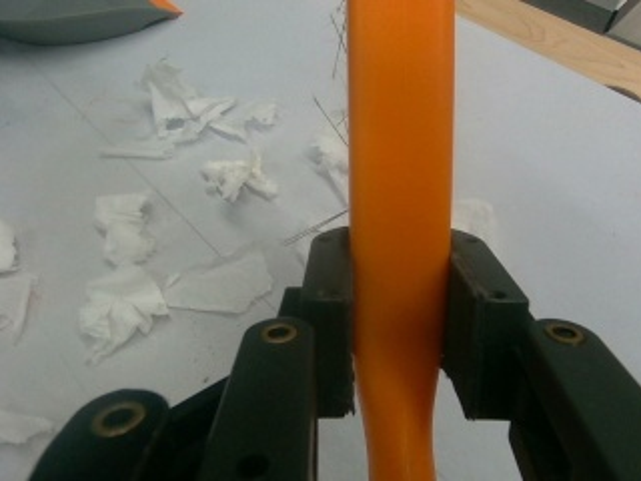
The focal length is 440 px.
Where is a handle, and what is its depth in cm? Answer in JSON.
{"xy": [403, 201], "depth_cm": 8.7}
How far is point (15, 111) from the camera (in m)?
0.317
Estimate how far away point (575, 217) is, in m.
0.262
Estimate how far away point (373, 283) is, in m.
0.091
